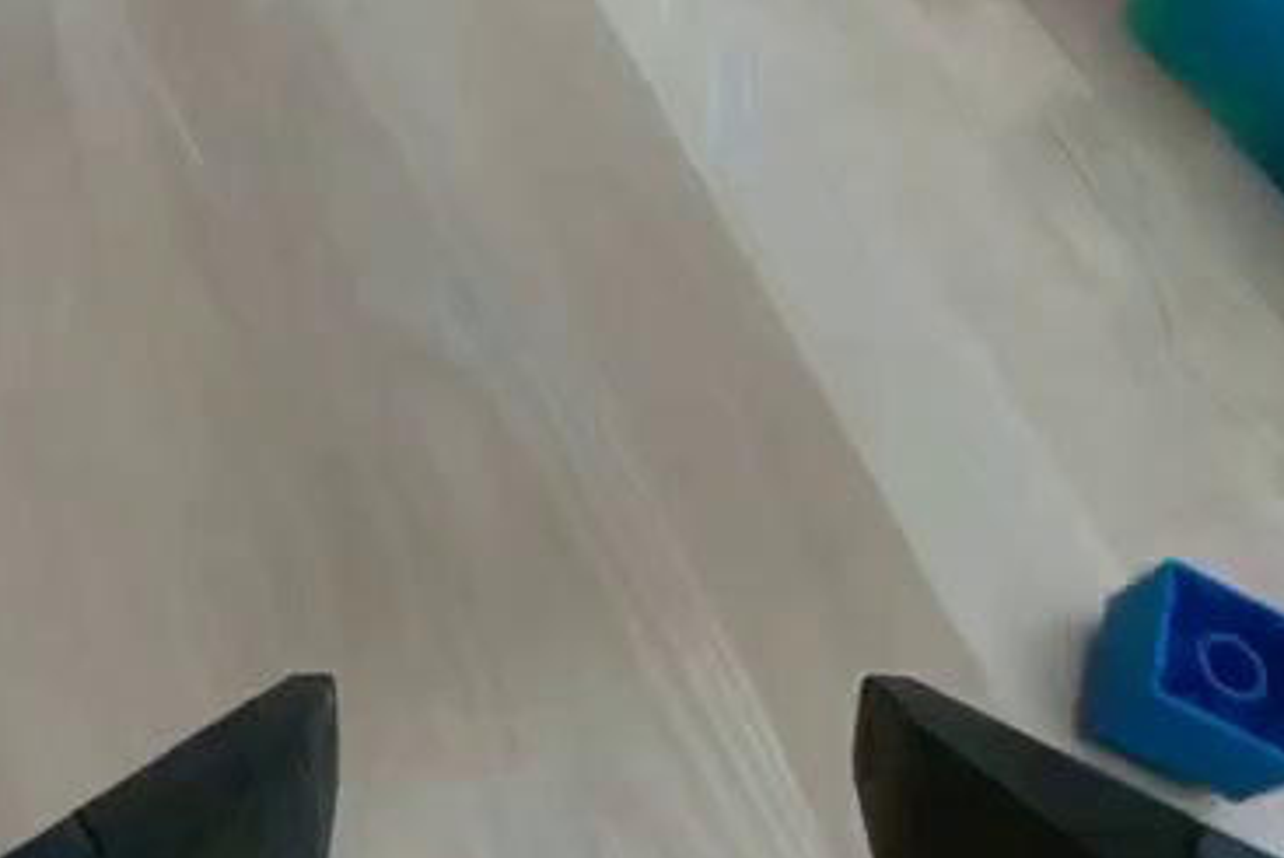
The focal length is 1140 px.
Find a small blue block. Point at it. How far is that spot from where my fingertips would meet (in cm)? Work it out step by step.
Where the fingertips would meet: pixel (601, 714), depth ≈ 10.9 cm
Small blue block: pixel (1201, 684), depth ≈ 20.5 cm
Forward = object depth − fingertip depth = 20.5 − 10.9 = 9.6 cm
Right of the fingertips ≈ 11.9 cm
Down from the fingertips ≈ 1.1 cm
Straight-line distance = √(forward² + right² + down²) = √(9.6² + 11.9² + 1.1²) = 15.3 cm
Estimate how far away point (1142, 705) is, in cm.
20.4
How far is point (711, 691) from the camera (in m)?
0.21
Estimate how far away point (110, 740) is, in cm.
18.3
